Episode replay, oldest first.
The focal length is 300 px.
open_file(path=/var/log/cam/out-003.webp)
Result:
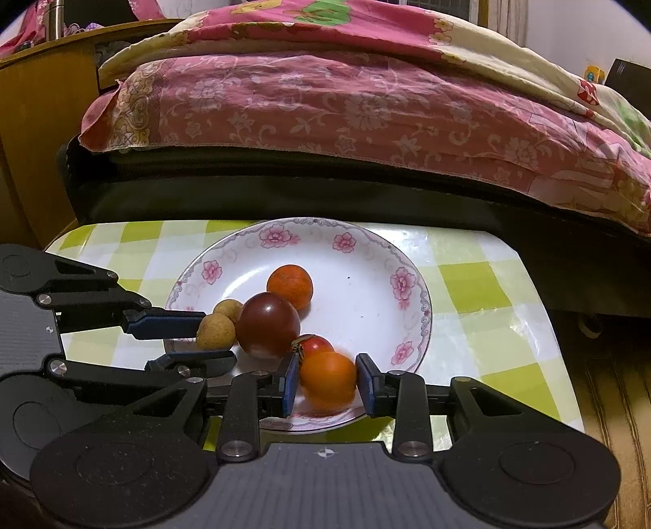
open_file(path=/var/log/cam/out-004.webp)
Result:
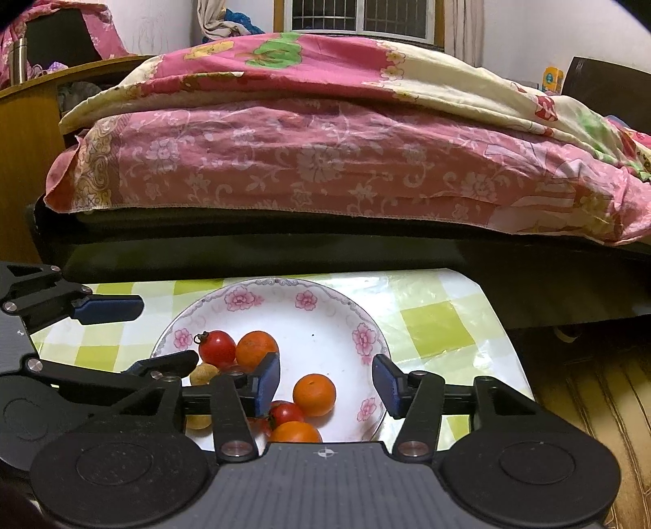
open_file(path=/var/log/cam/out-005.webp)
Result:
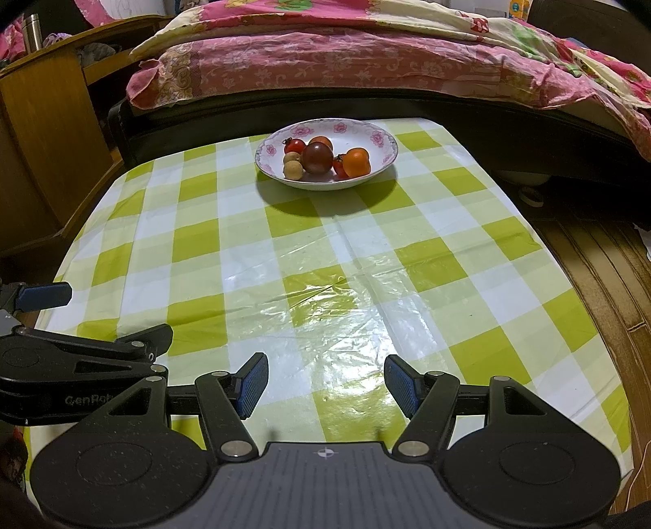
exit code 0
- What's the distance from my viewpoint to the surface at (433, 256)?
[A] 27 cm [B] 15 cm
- A
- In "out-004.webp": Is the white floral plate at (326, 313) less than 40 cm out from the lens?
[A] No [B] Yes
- B
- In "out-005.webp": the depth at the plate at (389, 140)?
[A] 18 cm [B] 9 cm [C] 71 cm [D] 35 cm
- D
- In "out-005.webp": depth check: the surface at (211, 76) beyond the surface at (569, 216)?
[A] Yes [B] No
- B
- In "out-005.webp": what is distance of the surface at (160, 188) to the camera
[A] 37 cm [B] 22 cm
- A
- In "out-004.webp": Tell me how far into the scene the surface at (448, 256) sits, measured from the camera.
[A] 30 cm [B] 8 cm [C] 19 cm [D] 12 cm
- A
